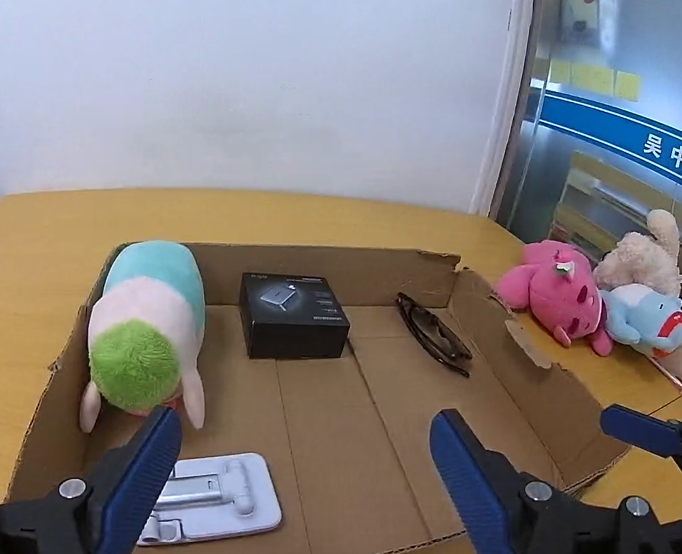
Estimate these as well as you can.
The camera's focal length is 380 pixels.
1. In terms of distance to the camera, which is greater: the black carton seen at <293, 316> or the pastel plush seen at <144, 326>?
the black carton
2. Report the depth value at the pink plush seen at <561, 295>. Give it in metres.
0.509 m
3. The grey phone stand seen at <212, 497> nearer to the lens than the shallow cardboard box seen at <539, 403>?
yes
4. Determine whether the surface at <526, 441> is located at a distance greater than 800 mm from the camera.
no
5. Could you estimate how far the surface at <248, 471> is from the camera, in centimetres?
23.8 cm
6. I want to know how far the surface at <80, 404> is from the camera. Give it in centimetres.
22.4 cm
